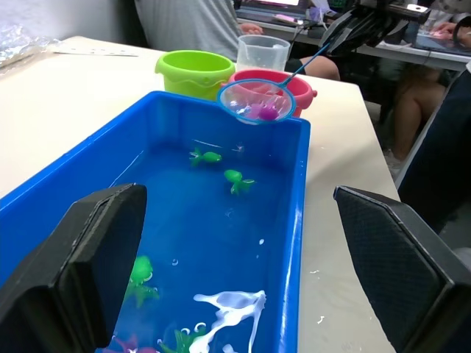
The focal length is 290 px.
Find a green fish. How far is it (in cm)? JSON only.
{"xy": [210, 157], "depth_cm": 36.0}
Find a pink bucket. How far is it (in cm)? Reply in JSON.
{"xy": [303, 93], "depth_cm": 34.0}
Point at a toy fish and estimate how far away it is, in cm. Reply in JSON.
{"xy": [141, 273], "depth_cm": 22.0}
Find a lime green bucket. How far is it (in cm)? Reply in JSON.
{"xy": [193, 73], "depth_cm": 42.8}
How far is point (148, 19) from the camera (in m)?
0.919
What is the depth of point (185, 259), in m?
0.246
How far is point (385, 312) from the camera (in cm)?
7.2
